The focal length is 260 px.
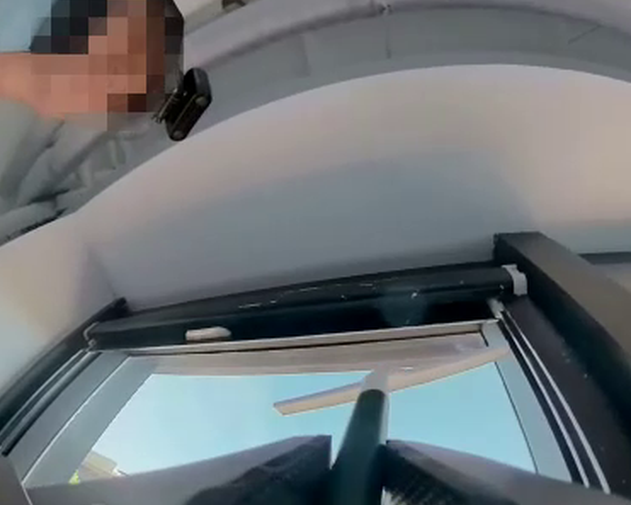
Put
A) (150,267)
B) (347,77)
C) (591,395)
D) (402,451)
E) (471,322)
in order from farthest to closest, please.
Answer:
(150,267) → (347,77) → (471,322) → (591,395) → (402,451)

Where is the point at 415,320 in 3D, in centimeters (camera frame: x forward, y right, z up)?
(26.0, 10.9, -7.2)

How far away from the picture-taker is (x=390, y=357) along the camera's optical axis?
12.95 inches

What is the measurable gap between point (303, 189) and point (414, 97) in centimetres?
19.7

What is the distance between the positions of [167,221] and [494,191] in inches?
21.67

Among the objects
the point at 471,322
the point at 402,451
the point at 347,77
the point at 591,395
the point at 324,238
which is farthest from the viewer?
the point at 324,238

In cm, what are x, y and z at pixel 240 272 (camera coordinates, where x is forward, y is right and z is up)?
(47.2, -13.7, -3.4)

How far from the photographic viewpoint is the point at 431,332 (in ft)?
1.042

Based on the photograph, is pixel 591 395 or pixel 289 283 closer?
pixel 591 395

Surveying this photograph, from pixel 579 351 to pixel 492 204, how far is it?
0.814ft

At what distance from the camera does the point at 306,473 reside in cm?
7.1

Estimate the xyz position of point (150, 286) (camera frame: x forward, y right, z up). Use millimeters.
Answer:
(554, -378, -62)

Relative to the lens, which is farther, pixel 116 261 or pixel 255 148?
pixel 116 261

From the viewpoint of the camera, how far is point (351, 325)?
0.927 feet

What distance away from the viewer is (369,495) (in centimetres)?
7.0

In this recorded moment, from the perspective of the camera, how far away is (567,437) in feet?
0.292

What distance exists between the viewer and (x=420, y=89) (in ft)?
1.013

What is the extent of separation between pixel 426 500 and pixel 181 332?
39.5 centimetres

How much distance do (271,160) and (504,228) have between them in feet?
1.174

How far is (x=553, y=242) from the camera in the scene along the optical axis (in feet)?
0.881

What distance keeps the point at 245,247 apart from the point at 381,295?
0.876 feet

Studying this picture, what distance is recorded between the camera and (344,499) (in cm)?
6.8

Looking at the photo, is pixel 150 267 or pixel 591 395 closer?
pixel 591 395
